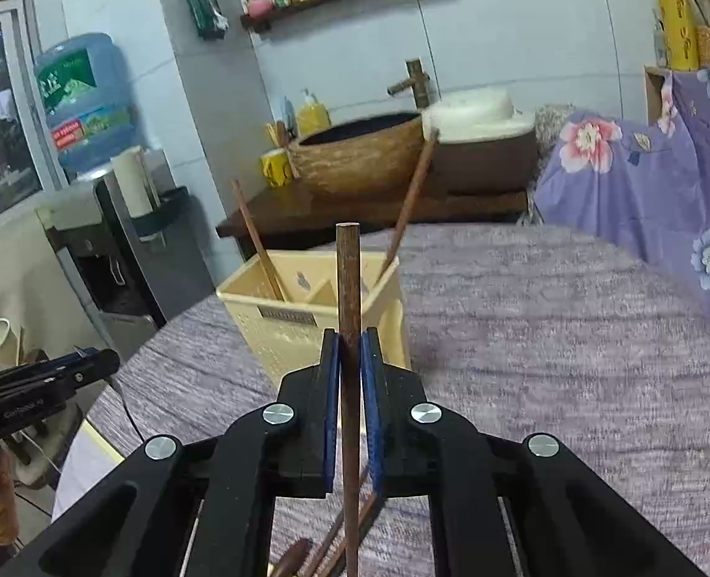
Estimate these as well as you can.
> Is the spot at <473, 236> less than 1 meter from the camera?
Yep.
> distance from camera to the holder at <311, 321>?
Approx. 26.3 centimeters.
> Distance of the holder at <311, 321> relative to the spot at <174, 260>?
Approx. 92.4 centimeters.
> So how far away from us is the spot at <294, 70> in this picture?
Approx. 110.9 centimeters.
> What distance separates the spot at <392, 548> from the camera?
Approx. 23.6 centimeters.
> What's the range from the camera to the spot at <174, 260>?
Approx. 103.4 centimeters.
